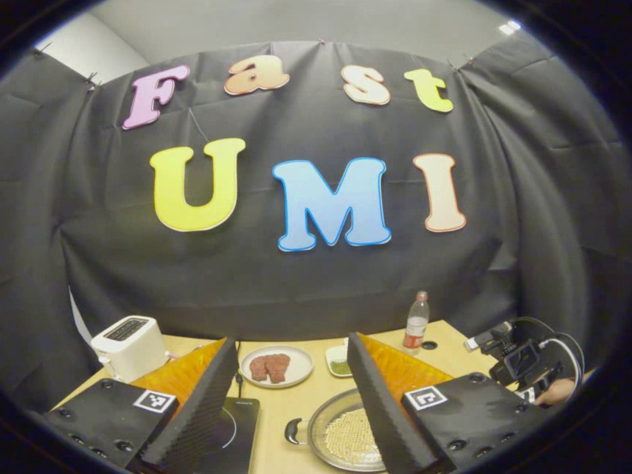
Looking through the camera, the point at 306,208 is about 73.7 cm away.
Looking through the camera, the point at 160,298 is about 68.8 cm away.
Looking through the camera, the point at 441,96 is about 78.1 cm away.
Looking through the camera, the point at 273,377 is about 53.0 cm away.
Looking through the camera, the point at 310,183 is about 73.4 cm away.
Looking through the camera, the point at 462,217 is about 81.2 cm away.
